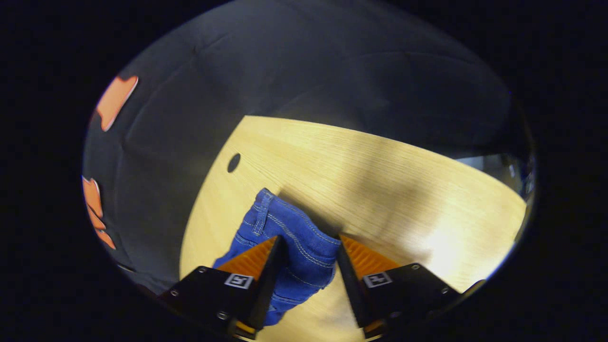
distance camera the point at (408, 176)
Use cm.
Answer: 12.7 centimeters
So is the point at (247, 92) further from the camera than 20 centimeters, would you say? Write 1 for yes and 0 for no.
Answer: 1
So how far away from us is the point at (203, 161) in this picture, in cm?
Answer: 39.9 centimeters
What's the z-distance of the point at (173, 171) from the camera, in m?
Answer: 0.333 meters
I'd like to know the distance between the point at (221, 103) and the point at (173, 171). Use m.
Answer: 0.272 meters
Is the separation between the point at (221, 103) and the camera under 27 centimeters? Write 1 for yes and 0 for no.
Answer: 0
